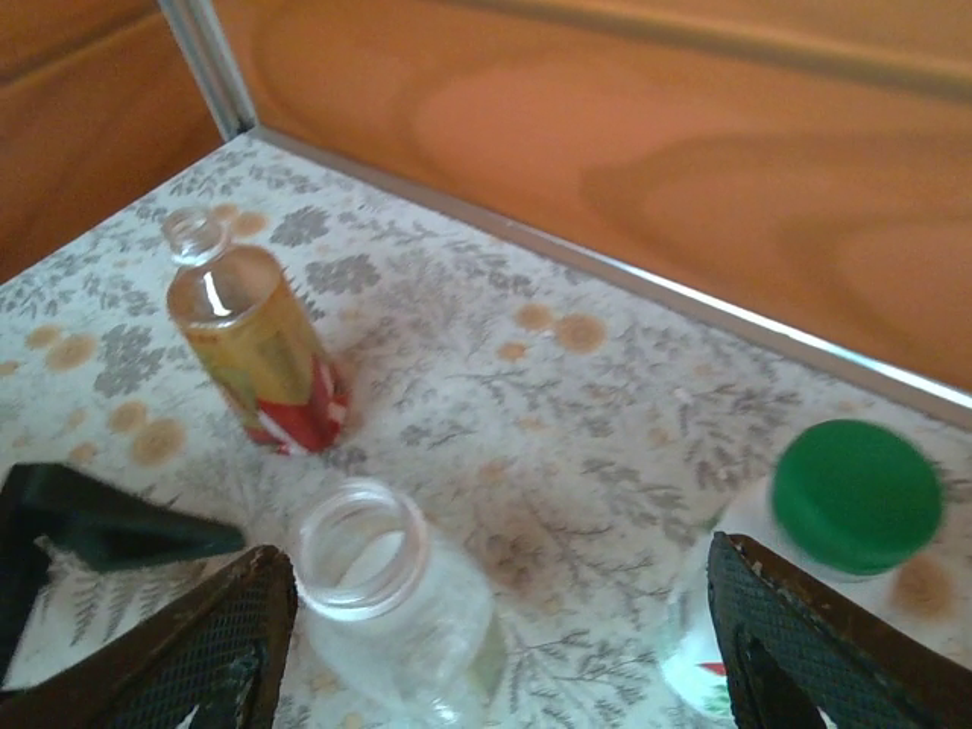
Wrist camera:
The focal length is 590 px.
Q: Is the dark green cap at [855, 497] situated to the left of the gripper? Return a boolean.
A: False
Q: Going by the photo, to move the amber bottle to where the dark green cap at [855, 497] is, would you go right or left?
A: Right
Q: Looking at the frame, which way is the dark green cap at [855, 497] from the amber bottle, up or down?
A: Down
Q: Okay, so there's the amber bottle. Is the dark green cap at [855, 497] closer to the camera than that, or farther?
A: Closer
